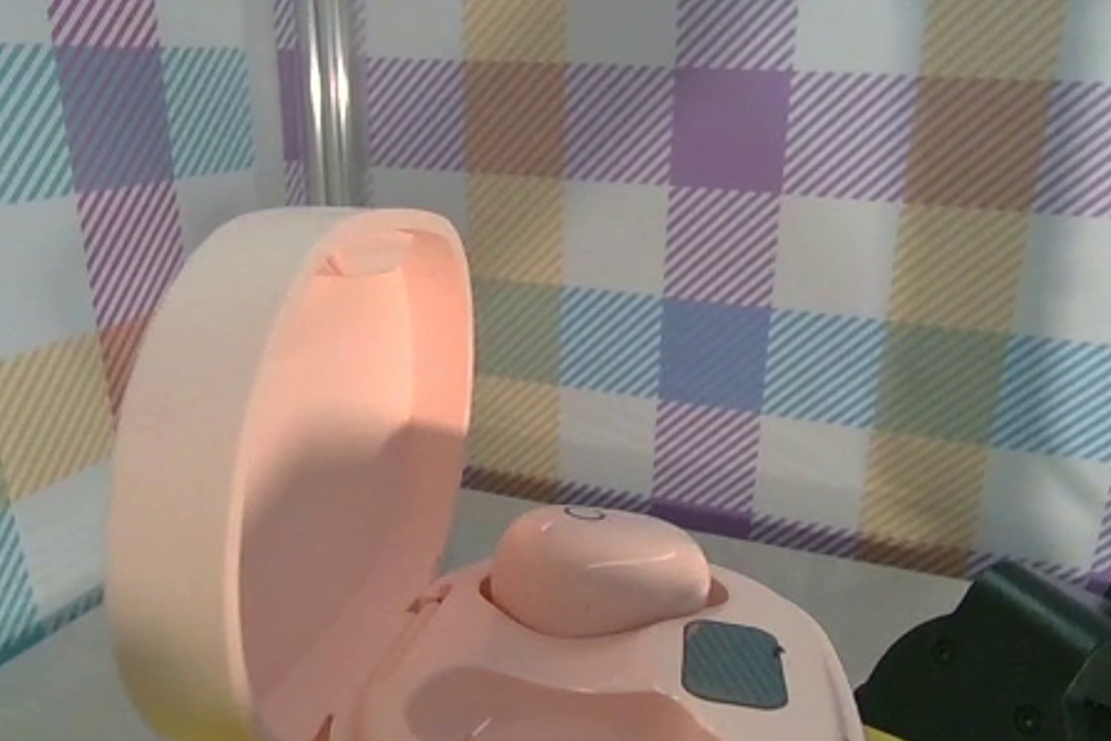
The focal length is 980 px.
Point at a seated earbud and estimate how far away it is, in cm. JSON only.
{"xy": [597, 568], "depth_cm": 8.7}
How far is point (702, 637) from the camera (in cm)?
8.5
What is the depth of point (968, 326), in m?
0.72
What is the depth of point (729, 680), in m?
0.08
